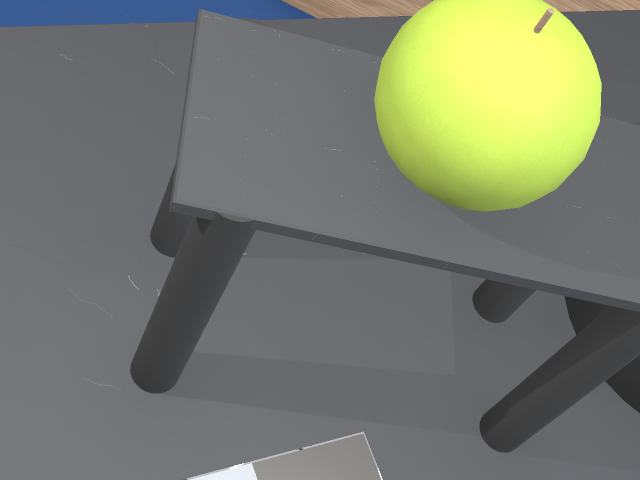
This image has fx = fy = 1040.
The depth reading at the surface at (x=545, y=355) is 58.7cm.
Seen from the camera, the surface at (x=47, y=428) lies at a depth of 47.3cm.
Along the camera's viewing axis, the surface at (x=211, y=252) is 39.3cm out.
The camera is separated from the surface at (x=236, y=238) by 38.5cm.
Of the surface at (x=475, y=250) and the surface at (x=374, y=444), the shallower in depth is the surface at (x=475, y=250).
